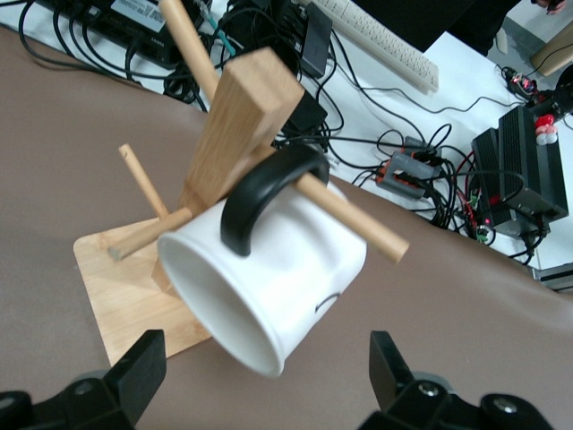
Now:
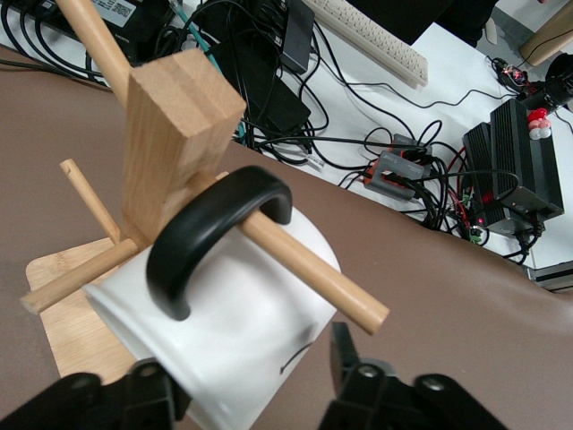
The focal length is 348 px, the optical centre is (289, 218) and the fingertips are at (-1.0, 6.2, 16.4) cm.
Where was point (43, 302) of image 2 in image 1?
[126, 250]
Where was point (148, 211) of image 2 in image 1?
[213, 178]
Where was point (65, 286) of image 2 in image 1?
[139, 240]
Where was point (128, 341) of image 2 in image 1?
[192, 283]
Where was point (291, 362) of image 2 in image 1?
[323, 304]
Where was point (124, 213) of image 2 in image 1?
[187, 184]
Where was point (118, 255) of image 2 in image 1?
[177, 220]
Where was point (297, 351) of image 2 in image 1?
[329, 296]
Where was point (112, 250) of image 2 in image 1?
[170, 217]
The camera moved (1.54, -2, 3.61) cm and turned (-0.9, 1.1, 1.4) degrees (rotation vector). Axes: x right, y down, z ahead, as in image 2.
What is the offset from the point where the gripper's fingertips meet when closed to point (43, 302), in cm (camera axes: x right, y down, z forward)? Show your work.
In image 1: (126, 250)
Lens distortion: small
Without the rotation = (126, 250) rotated by (0.9, -1.1, -1.4) degrees = (119, 249)
Parallax in x = 119 − 43 = 76 px
Pixels from centre = 119 − 289 = -170 px
Depth = (focal length × move right − pixels from centre × move ahead) ÷ parallax = (348 × 1.54 − (-170) × 3.61) ÷ 76 = (535.92 − (-613.7)) ÷ 76 = 1149.62 ÷ 76 = 15.1 cm
Right of the camera = (x − centre x) × depth ÷ focal length = (43 − 289) × 15.1 ÷ 348 = -10.7 cm
Down from the camera = (y − centre y) × depth ÷ focal length = (302 − 218) × 15.1 ÷ 348 = 3.6 cm
From the fingertips = (right, down, depth) − fingertips = (-10.7, 3.6, 15.1) − (-1.0, 6.2, 16.4) = (-9.7, -2.6, -1.3) cm
Between the fingers? no
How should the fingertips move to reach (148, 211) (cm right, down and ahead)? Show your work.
In image 1: (213, 178)
Lens distortion: small
Without the rotation = (213, 178) rotated by (0.9, -1.1, -1.4) degrees = (205, 174)
Parallax in x = 205 − 148 = 57 px
Pixels from centre = 205 − 289 = -84 px
Depth = (focal length × move right − pixels from centre × move ahead) ÷ parallax = (348 × 1.54 − (-84) × 3.61) ÷ 57 = (535.92 − (-303.24)) ÷ 57 = 839.16 ÷ 57 = 14.7 cm
Right of the camera = (x − centre x) × depth ÷ focal length = (148 − 289) × 14.7 ÷ 348 = -6.0 cm
Down from the camera = (y − centre y) × depth ÷ focal length = (211 − 218) × 14.7 ÷ 348 = -0.3 cm
From the fingertips = (right, down, depth) − fingertips = (-6.0, -0.3, 14.7) − (-1.0, 6.2, 16.4) = (-5.0, -6.5, -1.7) cm
Between the fingers? no
